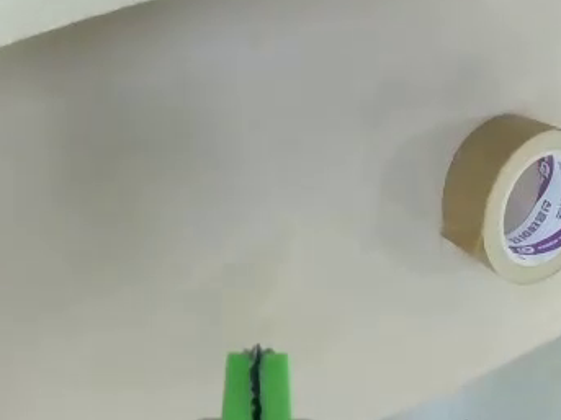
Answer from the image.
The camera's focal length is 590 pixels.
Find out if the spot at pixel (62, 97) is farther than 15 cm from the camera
Yes
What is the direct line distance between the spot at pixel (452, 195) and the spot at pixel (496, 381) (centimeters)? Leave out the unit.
163.9
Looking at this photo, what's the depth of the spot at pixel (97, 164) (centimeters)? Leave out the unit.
32.5
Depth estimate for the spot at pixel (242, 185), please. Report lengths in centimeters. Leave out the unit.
35.7
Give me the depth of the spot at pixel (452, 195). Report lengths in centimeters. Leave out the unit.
39.5
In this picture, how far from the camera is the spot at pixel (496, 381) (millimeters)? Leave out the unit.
1805
